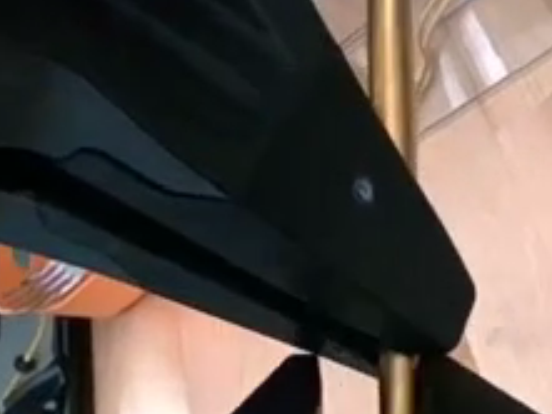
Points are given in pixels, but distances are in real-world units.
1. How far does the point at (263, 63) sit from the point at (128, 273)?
My estimate is 3.4 centimetres.
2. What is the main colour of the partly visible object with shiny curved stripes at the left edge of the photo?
Orange
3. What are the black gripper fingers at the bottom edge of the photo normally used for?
They are normally used for grasping and holding objects.
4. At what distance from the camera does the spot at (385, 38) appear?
It's about 11.7 centimetres away.
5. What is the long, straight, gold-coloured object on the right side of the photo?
A metallic-looking pole
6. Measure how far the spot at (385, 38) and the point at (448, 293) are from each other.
Just about 3.9 centimetres.
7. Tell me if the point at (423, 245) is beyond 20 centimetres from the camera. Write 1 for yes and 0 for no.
0
